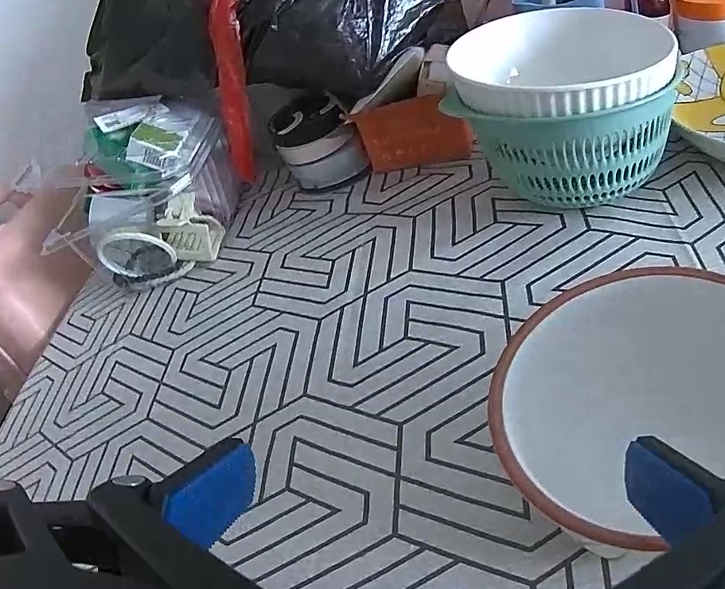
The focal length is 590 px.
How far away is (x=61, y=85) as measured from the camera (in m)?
0.637

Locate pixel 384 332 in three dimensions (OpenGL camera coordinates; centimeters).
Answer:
(1.3, -2.1, -33.7)

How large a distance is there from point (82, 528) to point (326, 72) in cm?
39.1

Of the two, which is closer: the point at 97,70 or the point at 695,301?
the point at 695,301

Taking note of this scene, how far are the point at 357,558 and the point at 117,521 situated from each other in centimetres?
17.6

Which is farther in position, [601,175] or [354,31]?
[354,31]

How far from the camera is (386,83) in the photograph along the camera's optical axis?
0.421 metres

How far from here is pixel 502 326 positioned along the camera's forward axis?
30.7 cm

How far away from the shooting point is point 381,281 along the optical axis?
1.224 ft

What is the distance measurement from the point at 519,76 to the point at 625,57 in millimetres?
73

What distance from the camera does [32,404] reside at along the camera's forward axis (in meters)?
0.416

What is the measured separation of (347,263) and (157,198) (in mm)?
165

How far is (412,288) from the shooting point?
14.06 inches

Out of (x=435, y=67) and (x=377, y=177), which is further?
(x=377, y=177)

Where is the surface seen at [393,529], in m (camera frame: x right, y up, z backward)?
(0.012, -0.100, -0.240)

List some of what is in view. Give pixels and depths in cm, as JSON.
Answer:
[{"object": "teal colander", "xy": [568, 131], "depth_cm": 29.1}]

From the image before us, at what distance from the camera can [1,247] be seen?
0.513 meters

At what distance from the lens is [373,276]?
38.0cm
